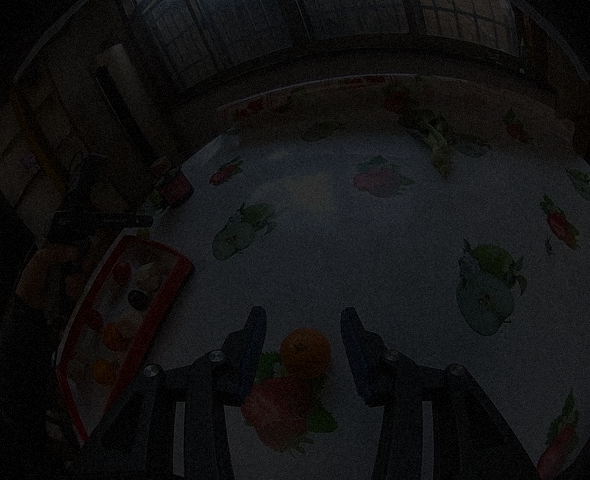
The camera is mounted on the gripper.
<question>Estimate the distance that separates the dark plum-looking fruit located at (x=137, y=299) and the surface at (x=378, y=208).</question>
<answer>296mm</answer>
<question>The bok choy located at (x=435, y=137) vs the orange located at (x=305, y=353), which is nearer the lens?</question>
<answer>The orange</answer>
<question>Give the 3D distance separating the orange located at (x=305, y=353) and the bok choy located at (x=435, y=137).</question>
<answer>317mm</answer>
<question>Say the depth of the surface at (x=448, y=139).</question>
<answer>268mm</answer>
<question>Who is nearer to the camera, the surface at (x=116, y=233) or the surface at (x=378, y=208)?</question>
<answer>The surface at (x=378, y=208)</answer>
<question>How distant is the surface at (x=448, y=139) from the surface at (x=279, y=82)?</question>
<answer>1193mm</answer>
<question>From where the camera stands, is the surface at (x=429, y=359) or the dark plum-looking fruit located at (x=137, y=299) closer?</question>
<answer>The surface at (x=429, y=359)</answer>
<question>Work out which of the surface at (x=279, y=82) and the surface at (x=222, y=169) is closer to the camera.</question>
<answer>The surface at (x=222, y=169)</answer>
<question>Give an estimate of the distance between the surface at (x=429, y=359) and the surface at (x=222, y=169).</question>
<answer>431mm</answer>
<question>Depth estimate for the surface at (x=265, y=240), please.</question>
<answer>243mm</answer>
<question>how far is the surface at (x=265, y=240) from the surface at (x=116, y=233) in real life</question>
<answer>1895mm</answer>
